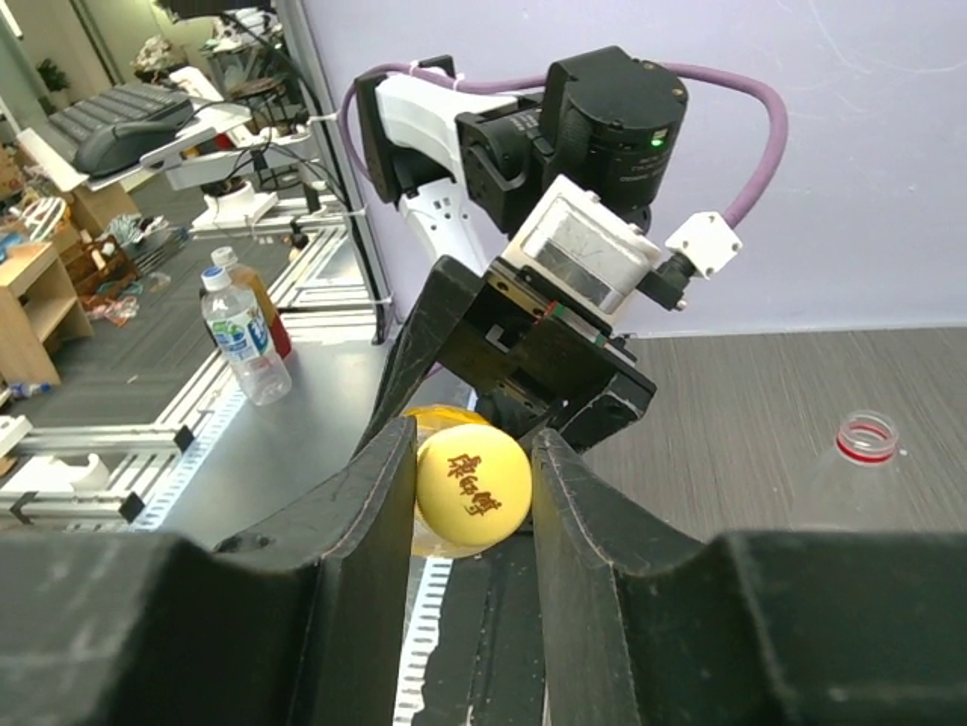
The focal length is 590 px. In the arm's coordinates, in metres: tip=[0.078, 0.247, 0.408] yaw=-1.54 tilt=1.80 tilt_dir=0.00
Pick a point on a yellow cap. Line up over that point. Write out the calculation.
Yellow cap: pixel (472, 468)
Going straight down, the gripper lands at: (474, 433)
Offset right in the picture ~ 0.000 m
Offset up in the picture ~ -0.009 m
Picture right, in the arm's axes = (cos(yaw), sin(yaw)) = (cos(-1.54), sin(-1.54)) = (0.031, -1.000)
Picture up, in the arm's axes = (-sin(yaw), cos(yaw)) = (1.000, 0.031)
Move = offset right * picture right + offset up * picture up = 0.000 * (0.031, -1.000) + (-0.009) * (1.000, 0.031) = (-0.009, 0.000) m
Target = tip + move = (0.078, 0.247) + (-0.009, 0.000) = (0.069, 0.247) m
Distance to move = sqrt((-0.009)**2 + 0.000**2) = 0.009 m
Lined up before moving (within 0.02 m)? 0.009 < 0.02, so yes
